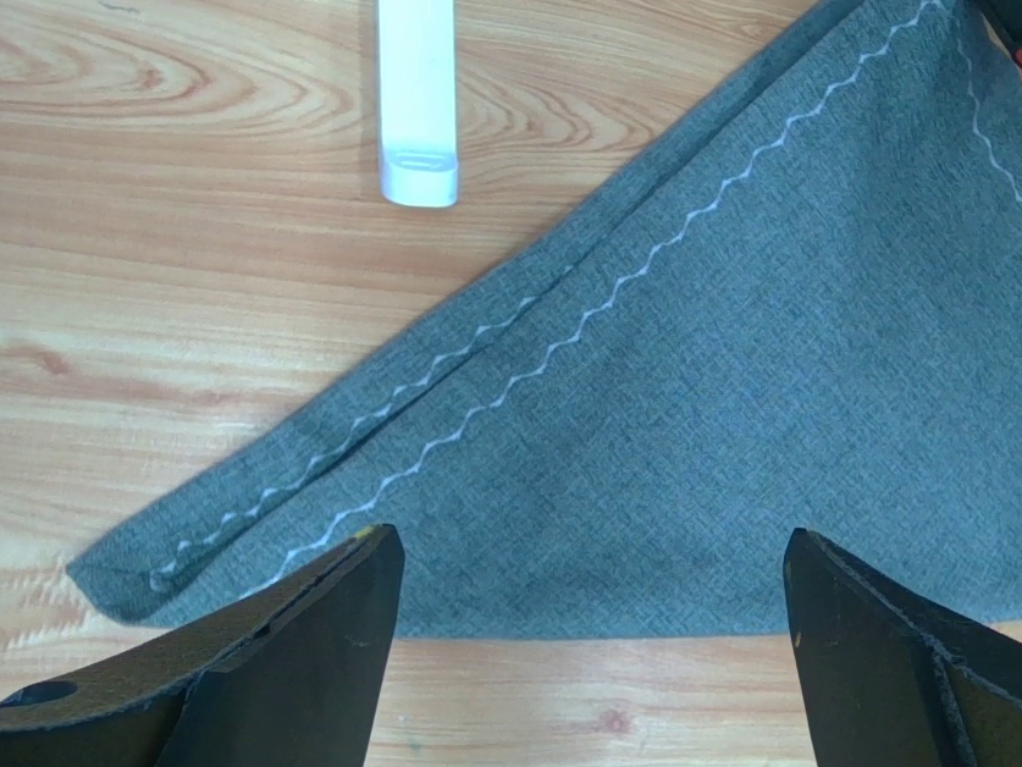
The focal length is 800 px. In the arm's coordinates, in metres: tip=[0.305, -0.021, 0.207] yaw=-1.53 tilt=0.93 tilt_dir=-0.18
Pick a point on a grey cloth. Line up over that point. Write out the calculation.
Grey cloth: at (826, 337)
Spot straight below the gripper: (465, 500)
Offset right in the image ≈ 0.173 m
Offset up in the image ≈ 0.079 m
Image right, in the arm's axes = (cos(yaw), sin(yaw)) = (cos(-1.53), sin(-1.53)) = (0.041, -0.999)
Image up, in the arm's axes = (-sin(yaw), cos(yaw)) = (0.999, 0.041)
Move = offset right · image right + offset up · image up = 0.173 · (0.041, -0.999) + 0.079 · (0.999, 0.041) = (0.086, -0.170) m
Target = tip + move = (0.305, -0.021) + (0.086, -0.170) = (0.391, -0.191) m
Length of the move = √(0.086² + (-0.170)²) = 0.191 m
Lined up already (within 0.02 m)? 0.191 ≥ 0.02, so no
